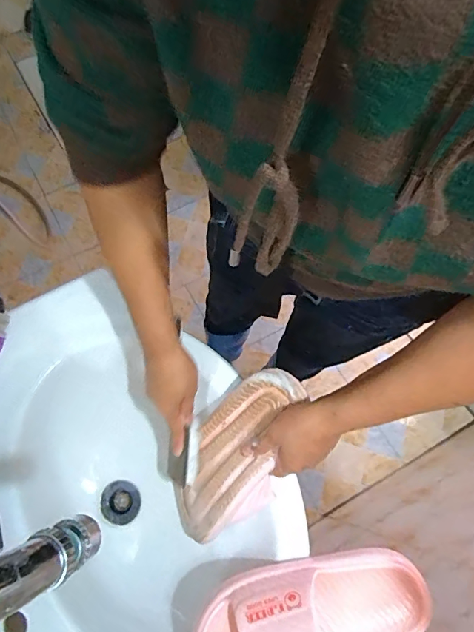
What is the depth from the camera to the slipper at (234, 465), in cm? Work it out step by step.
Opposite edges: (274, 368), (200, 544)
Actual size across the line of sight ≈ 24.7 cm
Size in pixels = sqrt((274 - 200)^2 + (544 - 368)^2) = 191 px
Focal length ≈ 410 px
Depth = focal length * actual size / size in pixels = 410 * 24.7 / 191 = 53.0 cm
